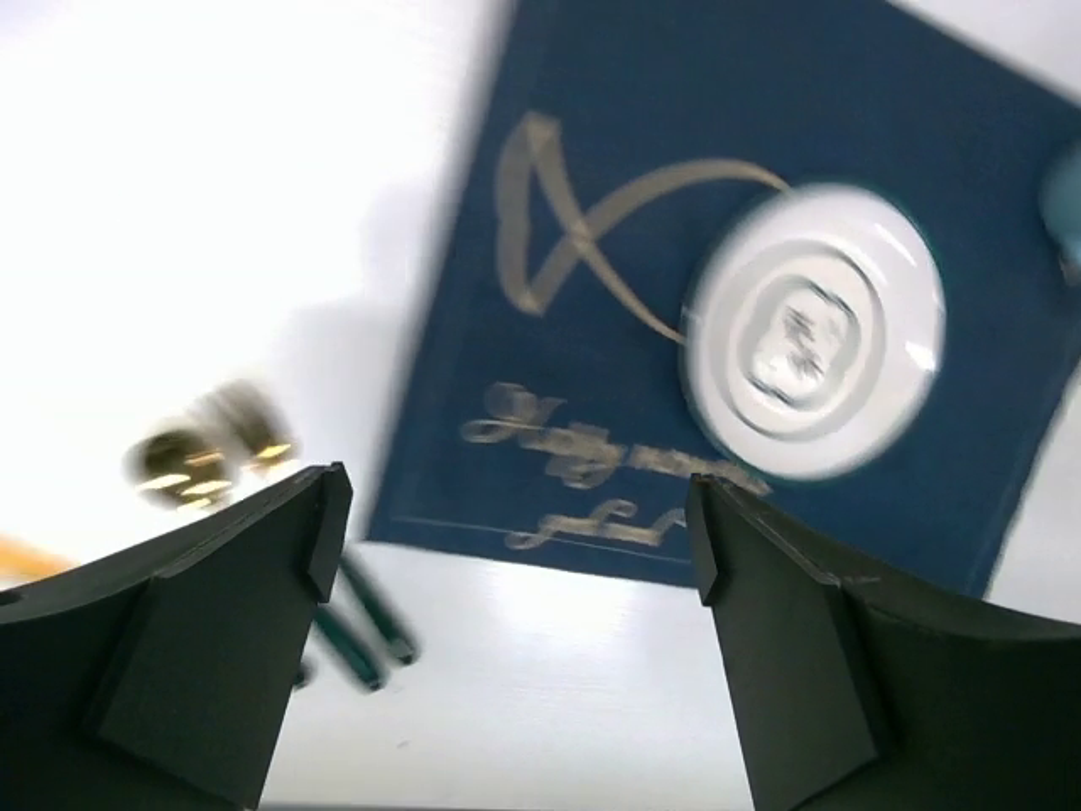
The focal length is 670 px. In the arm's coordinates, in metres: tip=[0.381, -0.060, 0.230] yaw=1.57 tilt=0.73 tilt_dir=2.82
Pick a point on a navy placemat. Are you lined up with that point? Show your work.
Navy placemat: pixel (549, 446)
Where the gripper would land if it went straight down: (418, 366)
Offset right in the picture ≈ 0.073 m
Offset up in the picture ≈ -0.049 m
Picture right, in the arm's axes = (cos(yaw), sin(yaw)) = (cos(1.57), sin(1.57)) = (0.001, 1.000)
Picture up, in the arm's axes = (-sin(yaw), cos(yaw)) = (-1.000, 0.001)
Move = offset right × picture right + offset up × picture up = 0.073 × (0.001, 1.000) + (-0.049) × (-1.000, 0.001) = (0.049, 0.073) m
Target = tip + move = (0.381, -0.060) + (0.049, 0.073) = (0.430, 0.013) m
Distance to move = √(0.049² + 0.073²) = 0.088 m
Lined up (within 0.02 m)? 0.088 ≥ 0.02, so no
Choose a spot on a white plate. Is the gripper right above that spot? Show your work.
White plate: pixel (816, 316)
Where the gripper would land if it went straight down: (418, 366)
Offset right in the picture ≈ 0.241 m
Offset up in the picture ≈ 0.025 m
Picture right, in the arm's axes = (cos(yaw), sin(yaw)) = (cos(1.57), sin(1.57)) = (0.001, 1.000)
Picture up, in the arm's axes = (-sin(yaw), cos(yaw)) = (-1.000, 0.001)
Move = offset right × picture right + offset up × picture up = 0.241 × (0.001, 1.000) + 0.025 × (-1.000, 0.001) = (-0.025, 0.241) m
Target = tip + move = (0.381, -0.060) + (-0.025, 0.241) = (0.356, 0.181) m
Distance to move = √((-0.025)² + 0.241²) = 0.242 m
Lined up (within 0.02 m)? 0.242 ≥ 0.02, so no
